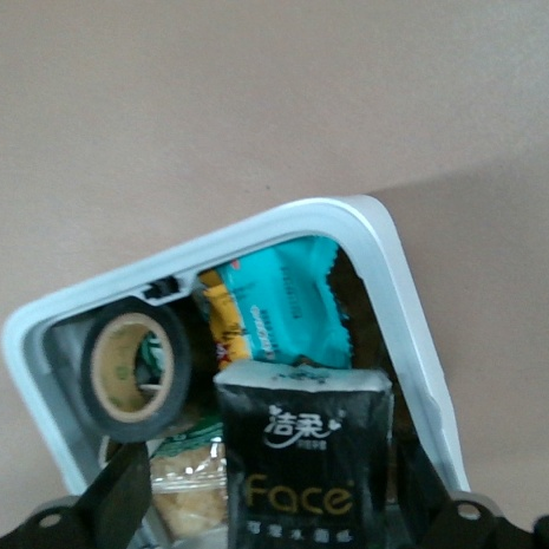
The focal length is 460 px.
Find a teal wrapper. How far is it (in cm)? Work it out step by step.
Position in the image: (285, 314)
Edges: (264, 249), (278, 363)
Size in pixels = sqrt((278 - 264)**2 + (363 - 249)**2) = 115 px
Physical size ~ 3.9 cm
Depth = focal length * physical size / size in pixels = 460 * 3.9 / 115 = 15.6 cm
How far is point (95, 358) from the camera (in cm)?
16.7
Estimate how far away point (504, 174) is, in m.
0.23
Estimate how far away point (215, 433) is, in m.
0.17
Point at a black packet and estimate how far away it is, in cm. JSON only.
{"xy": [302, 474], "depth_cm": 13.7}
